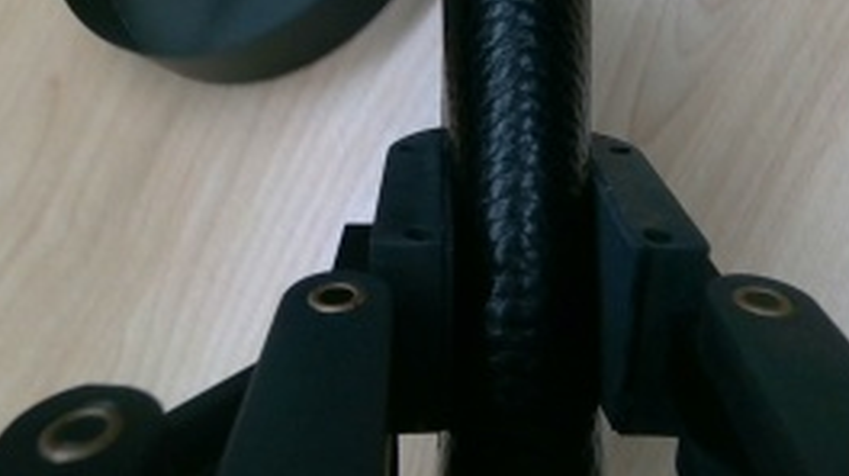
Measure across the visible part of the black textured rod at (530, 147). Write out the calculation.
True size ~ 1.7 cm
Endpoints: (458, 147), (586, 147)
Apparent size = 586 - 458 = 128 px
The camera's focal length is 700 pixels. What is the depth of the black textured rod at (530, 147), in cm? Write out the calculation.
Distance = focal length * true size / apparent size = 700 * 1.7 / 128 = 9.3 cm
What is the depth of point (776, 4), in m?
0.199
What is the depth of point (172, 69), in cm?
25.1
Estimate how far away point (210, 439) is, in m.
0.065
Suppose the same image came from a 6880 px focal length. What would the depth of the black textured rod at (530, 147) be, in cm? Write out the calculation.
Distance = focal length * true size / apparent size = 6880 * 1.7 / 128 = 91.4 cm
